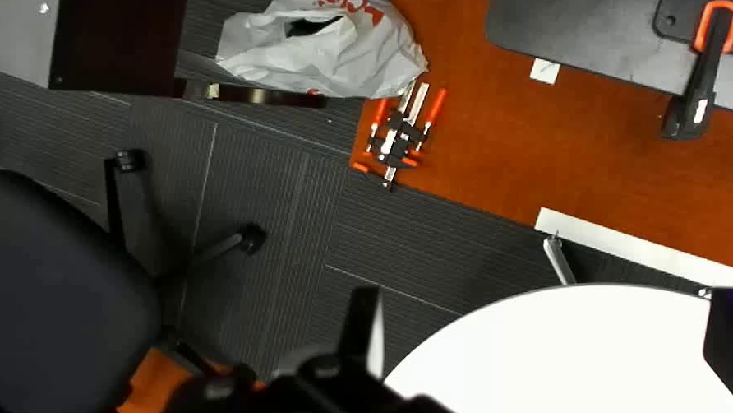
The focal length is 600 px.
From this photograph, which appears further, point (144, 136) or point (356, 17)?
point (144, 136)

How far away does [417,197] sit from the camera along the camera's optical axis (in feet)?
4.489

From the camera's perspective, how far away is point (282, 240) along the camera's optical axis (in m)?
1.498

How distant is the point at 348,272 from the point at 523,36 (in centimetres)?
93.9

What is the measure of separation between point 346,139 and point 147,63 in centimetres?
52.1

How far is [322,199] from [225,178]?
0.850 feet

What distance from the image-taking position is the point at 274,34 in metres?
1.286

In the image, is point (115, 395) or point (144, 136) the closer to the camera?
point (115, 395)

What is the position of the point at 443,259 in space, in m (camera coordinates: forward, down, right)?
(1.364, 0.121, 0.176)

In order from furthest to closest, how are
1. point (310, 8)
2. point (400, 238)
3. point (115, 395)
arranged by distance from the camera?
point (400, 238)
point (310, 8)
point (115, 395)

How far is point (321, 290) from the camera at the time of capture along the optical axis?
1.478 meters

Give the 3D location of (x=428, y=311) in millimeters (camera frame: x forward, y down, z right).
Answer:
(1390, 245, 145)

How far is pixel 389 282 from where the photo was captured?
4.643 ft

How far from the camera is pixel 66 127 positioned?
1688 millimetres

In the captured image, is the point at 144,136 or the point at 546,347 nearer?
the point at 546,347

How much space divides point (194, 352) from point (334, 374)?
1.523 m

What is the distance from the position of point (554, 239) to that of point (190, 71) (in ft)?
3.127

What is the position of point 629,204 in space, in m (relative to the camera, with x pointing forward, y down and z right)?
(1.207, -0.005, 0.547)

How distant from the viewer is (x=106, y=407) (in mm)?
1151

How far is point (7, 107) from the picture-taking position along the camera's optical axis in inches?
68.97

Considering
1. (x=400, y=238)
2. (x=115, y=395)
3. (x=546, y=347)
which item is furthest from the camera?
(x=400, y=238)

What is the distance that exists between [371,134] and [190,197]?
517 millimetres

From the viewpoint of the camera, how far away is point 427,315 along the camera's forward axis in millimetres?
1391
